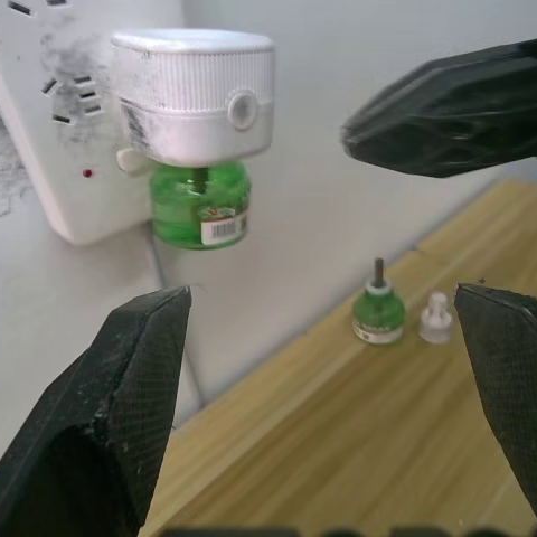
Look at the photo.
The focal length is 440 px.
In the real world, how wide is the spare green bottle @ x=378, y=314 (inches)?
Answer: Roughly 1.6 inches.
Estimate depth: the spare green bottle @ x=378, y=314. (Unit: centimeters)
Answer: Roughly 36.9 centimeters.
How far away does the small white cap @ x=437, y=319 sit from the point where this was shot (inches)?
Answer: Roughly 14.4 inches.
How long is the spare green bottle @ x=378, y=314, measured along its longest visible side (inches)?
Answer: Roughly 2.9 inches.
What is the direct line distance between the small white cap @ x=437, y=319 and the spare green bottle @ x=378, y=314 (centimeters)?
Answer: Roughly 4.9 centimeters.
